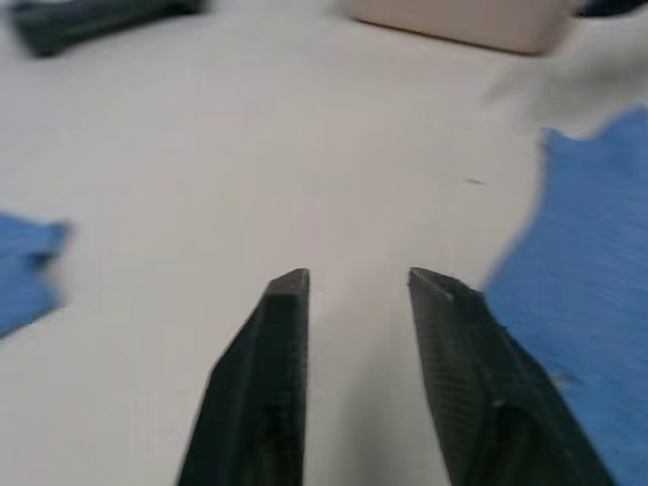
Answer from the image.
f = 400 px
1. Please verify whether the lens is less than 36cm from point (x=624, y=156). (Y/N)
Y
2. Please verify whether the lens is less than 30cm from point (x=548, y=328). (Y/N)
Y
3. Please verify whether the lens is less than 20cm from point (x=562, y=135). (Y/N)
N
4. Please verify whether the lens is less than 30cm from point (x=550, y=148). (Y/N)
Y
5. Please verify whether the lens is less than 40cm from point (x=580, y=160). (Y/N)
Y
